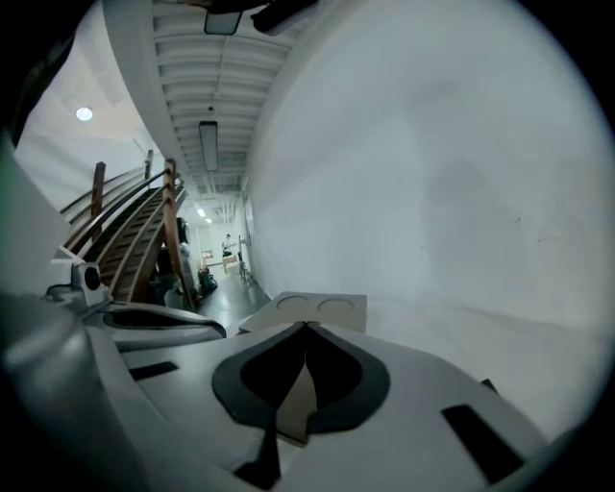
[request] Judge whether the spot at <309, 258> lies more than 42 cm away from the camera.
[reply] Yes
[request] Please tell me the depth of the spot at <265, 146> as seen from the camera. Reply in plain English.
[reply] The estimated depth of the spot at <265, 146> from the camera is 141 cm.
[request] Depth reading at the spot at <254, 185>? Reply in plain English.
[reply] The spot at <254, 185> is at a depth of 204 cm.
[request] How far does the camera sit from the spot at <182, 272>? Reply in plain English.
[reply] The spot at <182, 272> has a depth from the camera of 166 cm.
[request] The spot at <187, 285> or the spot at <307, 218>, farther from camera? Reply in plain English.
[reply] Given the spot at <187, 285> and the spot at <307, 218>, the farther one from the lens is the spot at <187, 285>.
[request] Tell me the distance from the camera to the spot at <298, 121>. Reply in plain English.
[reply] The camera sees the spot at <298, 121> at a depth of 78 cm.
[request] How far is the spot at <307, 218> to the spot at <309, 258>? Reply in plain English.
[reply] The real-world distance between the spot at <307, 218> and the spot at <309, 258> is approximately 25 cm.
